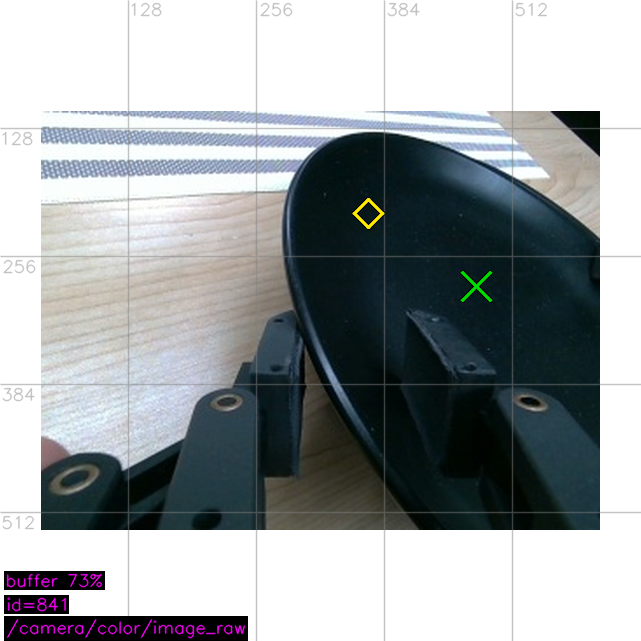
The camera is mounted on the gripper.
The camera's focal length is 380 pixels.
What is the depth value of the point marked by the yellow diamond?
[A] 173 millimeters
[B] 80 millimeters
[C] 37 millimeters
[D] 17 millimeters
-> A
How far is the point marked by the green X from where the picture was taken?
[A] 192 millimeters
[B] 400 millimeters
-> A
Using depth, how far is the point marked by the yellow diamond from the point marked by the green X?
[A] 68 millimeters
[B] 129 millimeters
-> A
